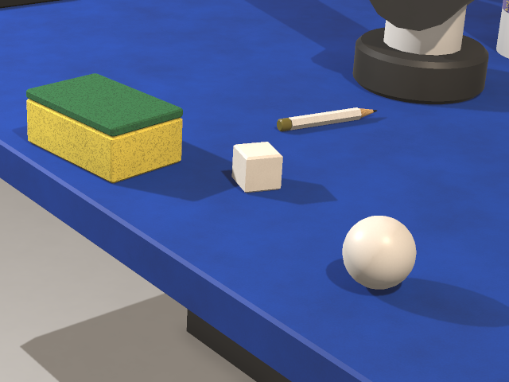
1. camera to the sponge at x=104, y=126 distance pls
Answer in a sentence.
The sponge at x=104, y=126 has a depth from the camera of 27.9 inches.
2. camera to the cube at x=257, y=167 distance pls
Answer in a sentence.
The cube at x=257, y=167 has a depth from the camera of 28.0 inches.
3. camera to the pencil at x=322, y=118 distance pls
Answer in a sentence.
The pencil at x=322, y=118 has a depth from the camera of 32.8 inches.
